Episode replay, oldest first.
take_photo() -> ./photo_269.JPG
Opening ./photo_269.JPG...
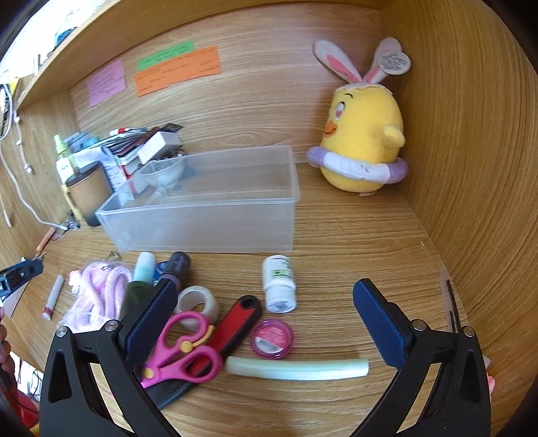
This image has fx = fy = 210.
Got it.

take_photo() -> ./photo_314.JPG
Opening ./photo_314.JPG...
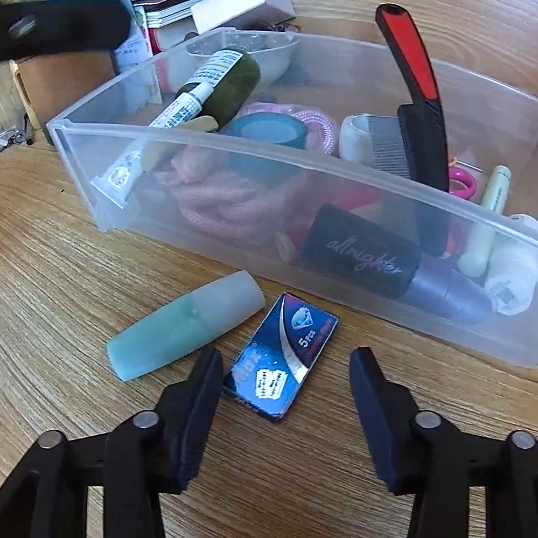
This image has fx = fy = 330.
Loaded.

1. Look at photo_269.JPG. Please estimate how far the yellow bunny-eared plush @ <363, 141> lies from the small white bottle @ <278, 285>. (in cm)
20.5 cm
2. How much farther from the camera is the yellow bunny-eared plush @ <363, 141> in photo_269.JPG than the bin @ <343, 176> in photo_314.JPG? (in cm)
14.2 cm
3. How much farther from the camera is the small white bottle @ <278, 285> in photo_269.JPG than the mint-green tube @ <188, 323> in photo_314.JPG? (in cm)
3.7 cm
